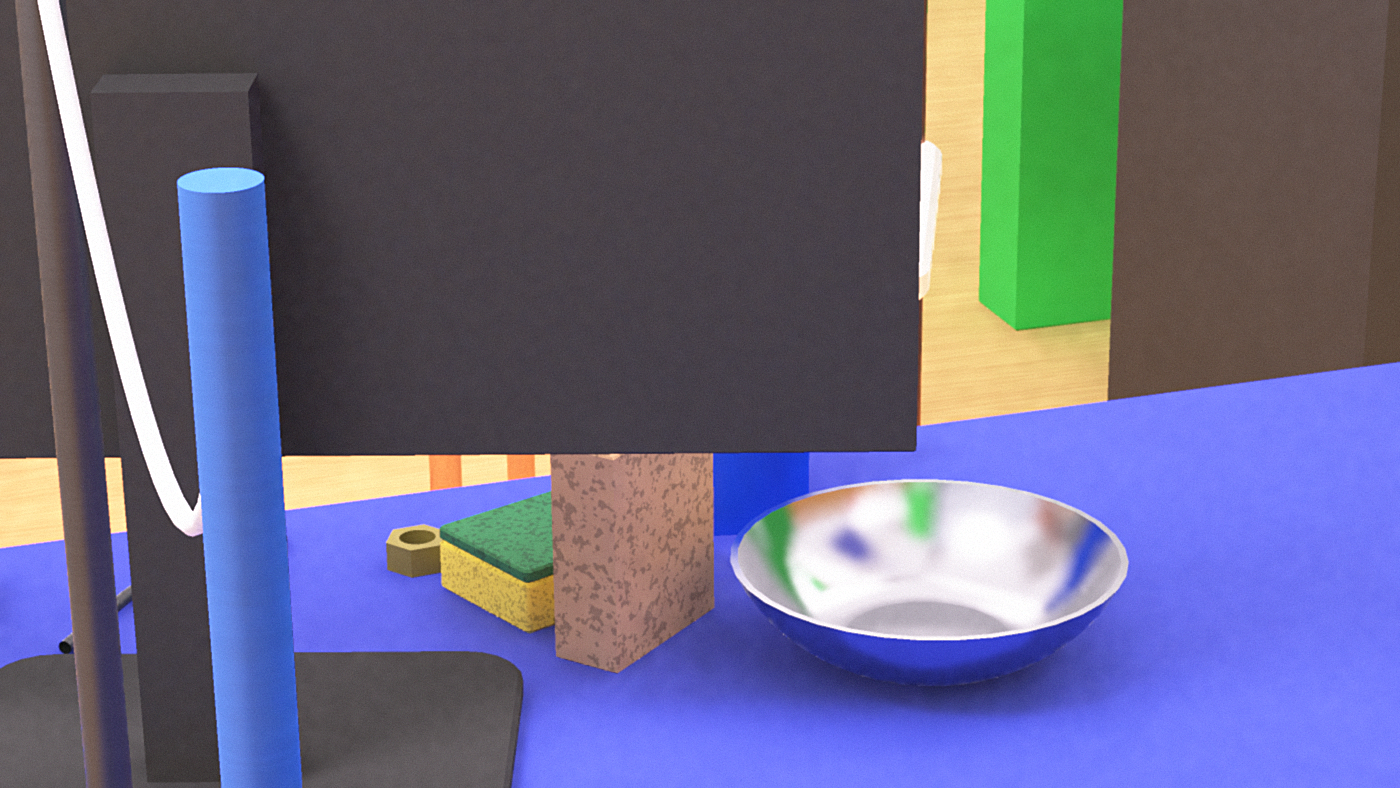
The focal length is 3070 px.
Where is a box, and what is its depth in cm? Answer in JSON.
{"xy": [629, 552], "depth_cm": 126.0}
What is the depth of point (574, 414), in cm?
114.0
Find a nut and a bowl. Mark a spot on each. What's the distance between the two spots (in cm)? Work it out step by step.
Nut: pixel (414, 551), depth ≈ 136.0 cm
Bowl: pixel (928, 577), depth ≈ 133.8 cm
Offset in the image plane ≈ 22.6 cm
Depth offset = 136.0 - 133.8 = 2.2 cm
Straight-line distance = sqrt(offset in the image plane^2 + depth offset^2) = sqrt(22.6^2 + 2.2^2) = 22.7 cm
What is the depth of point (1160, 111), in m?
3.168
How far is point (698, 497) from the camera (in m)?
1.300
